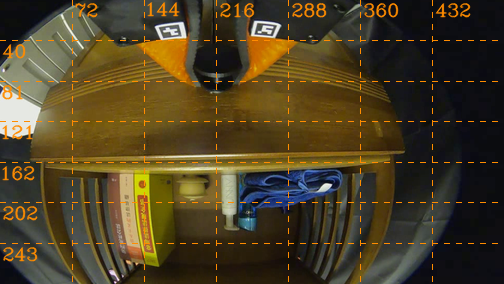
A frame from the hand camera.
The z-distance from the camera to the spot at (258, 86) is 18.2 centimetres.
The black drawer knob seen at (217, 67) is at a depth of 11.2 centimetres.
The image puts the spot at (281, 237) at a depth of 50.2 centimetres.
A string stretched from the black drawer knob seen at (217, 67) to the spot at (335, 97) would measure 16.5 centimetres.
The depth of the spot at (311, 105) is 18.9 centimetres.
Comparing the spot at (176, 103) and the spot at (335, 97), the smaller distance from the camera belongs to the spot at (176, 103).
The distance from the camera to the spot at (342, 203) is 32.4 centimetres.
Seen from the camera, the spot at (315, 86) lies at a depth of 19.7 centimetres.
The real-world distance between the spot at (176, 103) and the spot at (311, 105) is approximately 15.5 centimetres.
